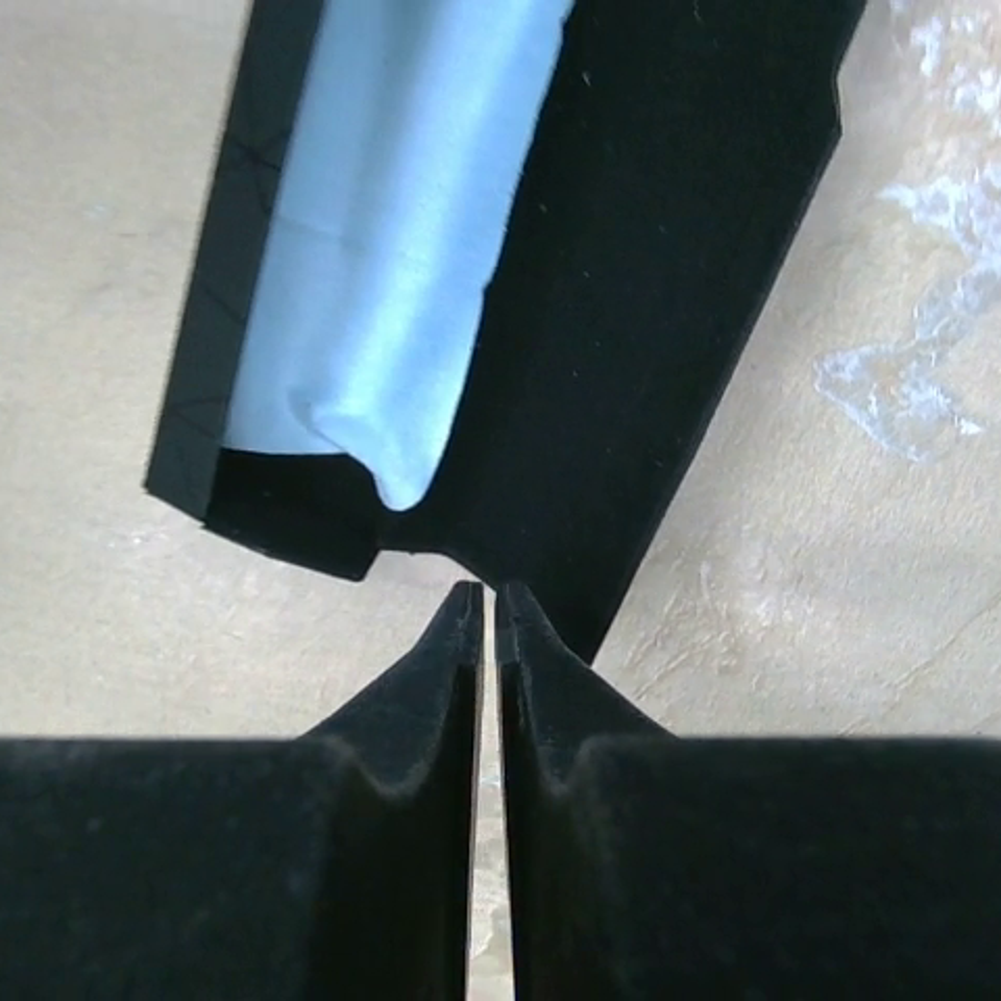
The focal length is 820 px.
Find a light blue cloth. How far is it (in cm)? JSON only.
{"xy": [424, 94], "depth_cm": 15.1}
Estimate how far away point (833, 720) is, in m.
0.199
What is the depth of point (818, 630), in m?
0.193
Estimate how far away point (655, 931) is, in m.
0.030
